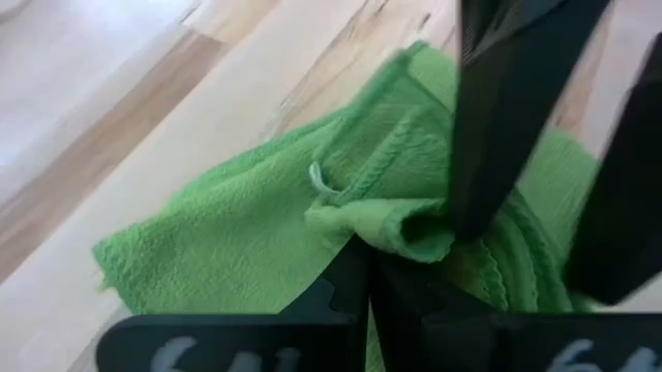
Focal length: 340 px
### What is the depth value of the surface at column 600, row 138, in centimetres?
about 15.4 cm

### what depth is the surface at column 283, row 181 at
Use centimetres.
about 12.3 cm

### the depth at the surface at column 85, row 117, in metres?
about 0.159 m

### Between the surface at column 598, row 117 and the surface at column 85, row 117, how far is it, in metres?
about 0.247 m

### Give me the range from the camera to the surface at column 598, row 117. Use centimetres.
about 16.0 cm

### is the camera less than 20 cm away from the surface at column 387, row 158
yes

